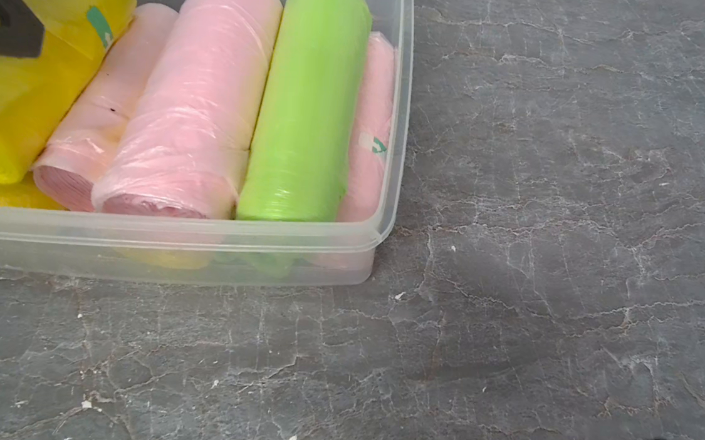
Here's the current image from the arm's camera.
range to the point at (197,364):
10.1in.
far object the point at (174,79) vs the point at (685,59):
The point at (685,59).
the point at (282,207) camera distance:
7.8in.
